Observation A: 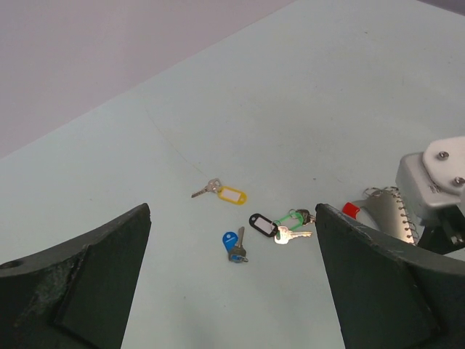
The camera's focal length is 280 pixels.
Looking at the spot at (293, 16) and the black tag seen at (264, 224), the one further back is the spot at (293, 16).
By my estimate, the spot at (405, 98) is 50.6 cm from the camera.
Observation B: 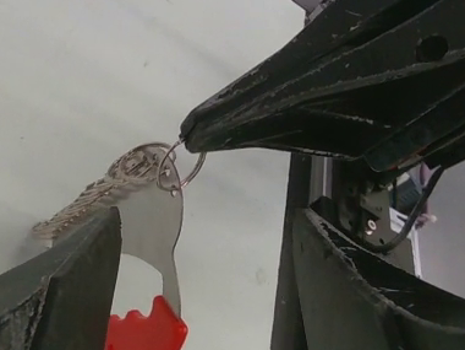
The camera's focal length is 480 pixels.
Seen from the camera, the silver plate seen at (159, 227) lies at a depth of 18.7 cm.
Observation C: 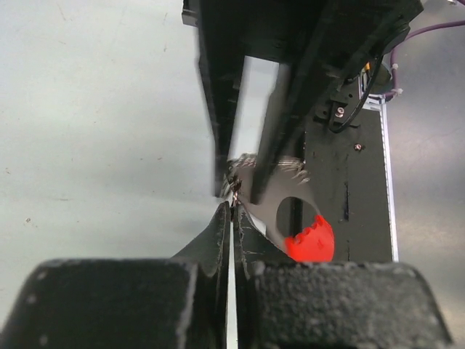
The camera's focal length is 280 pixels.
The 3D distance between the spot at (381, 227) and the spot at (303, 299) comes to 37.2 cm.
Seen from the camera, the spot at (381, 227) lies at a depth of 35.5 cm.
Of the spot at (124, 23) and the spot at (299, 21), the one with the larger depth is the spot at (124, 23).
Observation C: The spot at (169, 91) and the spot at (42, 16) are 19.4 cm apart.
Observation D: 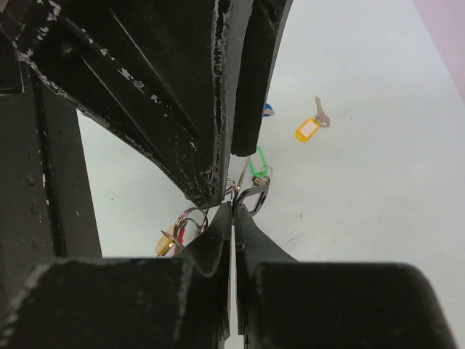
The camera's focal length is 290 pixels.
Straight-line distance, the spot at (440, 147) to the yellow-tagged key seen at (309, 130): 27.2 cm.
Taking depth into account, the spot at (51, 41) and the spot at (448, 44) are 72.9 cm apart.
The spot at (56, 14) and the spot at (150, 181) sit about 27.6 cm from each other.
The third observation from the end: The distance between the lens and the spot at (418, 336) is 6.3 cm.
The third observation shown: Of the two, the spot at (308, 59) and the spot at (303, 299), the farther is the spot at (308, 59).
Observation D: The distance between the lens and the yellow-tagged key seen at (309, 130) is 42.7 cm.
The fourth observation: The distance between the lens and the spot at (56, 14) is 7.4 cm.
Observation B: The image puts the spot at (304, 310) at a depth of 13.5 cm.
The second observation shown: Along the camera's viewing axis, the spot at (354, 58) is 15.2 cm out.
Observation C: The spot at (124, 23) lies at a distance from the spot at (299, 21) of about 38.0 cm.
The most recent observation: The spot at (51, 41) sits 8.3 cm from the camera.
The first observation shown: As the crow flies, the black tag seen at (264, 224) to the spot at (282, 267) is 6.5 cm.
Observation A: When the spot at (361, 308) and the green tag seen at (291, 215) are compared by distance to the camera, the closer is the spot at (361, 308).
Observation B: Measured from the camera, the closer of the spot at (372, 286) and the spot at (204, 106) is the spot at (372, 286).
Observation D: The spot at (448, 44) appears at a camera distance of 57.3 cm.
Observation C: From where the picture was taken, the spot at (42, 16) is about 36.8 cm away.
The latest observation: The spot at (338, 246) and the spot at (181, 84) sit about 36.4 cm from each other.
